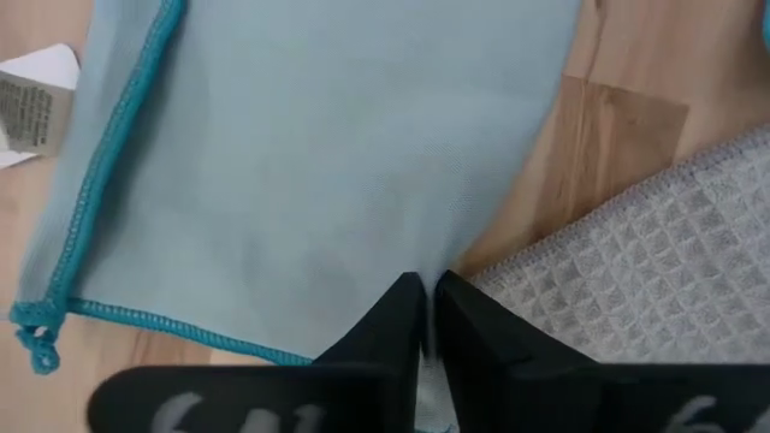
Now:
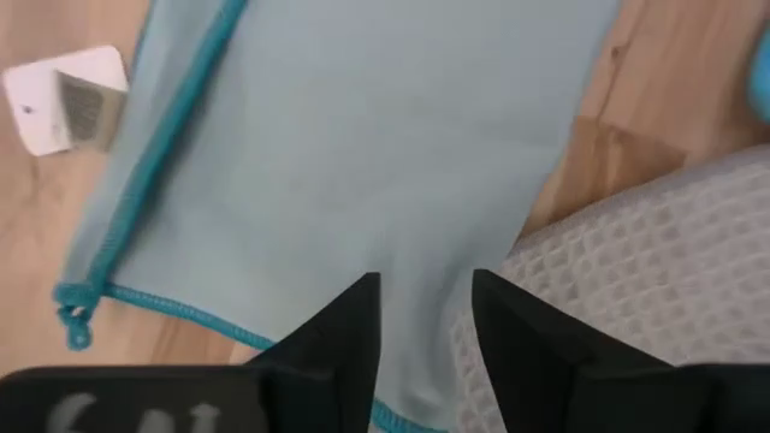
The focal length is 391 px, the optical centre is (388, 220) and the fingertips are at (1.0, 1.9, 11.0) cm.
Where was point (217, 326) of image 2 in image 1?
[194, 335]
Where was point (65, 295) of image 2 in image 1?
[23, 315]
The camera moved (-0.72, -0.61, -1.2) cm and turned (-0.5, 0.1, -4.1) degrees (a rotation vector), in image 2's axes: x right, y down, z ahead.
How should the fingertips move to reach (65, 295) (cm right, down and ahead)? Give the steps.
Same point in image 1: (23, 315)
Lens distortion: small
Without the rotation = (23, 315) rotated by (0.5, -0.1, 4.1) degrees = (17, 285)
Disparity in x = 17 - 65 = -48 px
Pixels from centre = 17 - 388 = -371 px
Depth = (focal length * move right - pixels from centre * move ahead) / disparity = (391 * (-0.72) - (-371) * (-1.2)) / (-48) = (-281.52 - 445.2) / (-48) = -726.72 / (-48) = 15.1 cm
Right of the camera: about -12.7 cm
Down from the camera: about 2.9 cm
From the fingertips = (right, down, depth) - fingertips = (-12.7, 2.9, 15.1) - (1.0, 1.9, 11.0) = (-13.7, 1.0, 4.1) cm
Between the fingers? no
